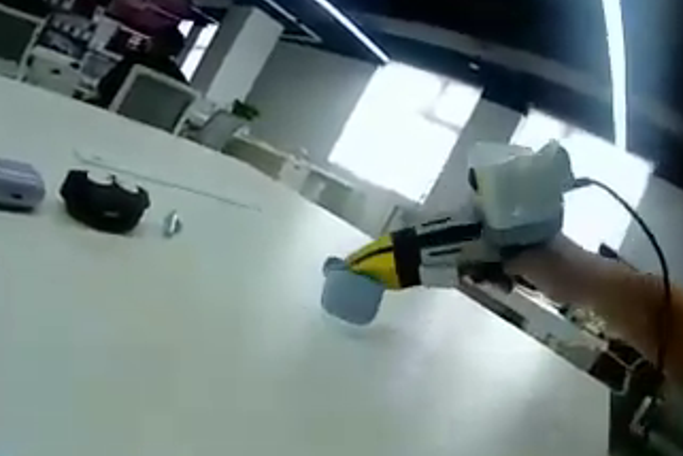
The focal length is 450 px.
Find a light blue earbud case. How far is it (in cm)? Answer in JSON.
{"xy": [350, 292], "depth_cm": 35.8}
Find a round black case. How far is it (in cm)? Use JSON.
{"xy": [103, 199], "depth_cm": 28.0}
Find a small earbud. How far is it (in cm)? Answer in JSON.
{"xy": [173, 224], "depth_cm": 35.8}
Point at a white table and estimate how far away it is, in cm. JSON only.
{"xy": [279, 433], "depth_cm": 18.7}
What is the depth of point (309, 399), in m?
0.229
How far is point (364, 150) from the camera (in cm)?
571.1
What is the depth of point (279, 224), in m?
0.632
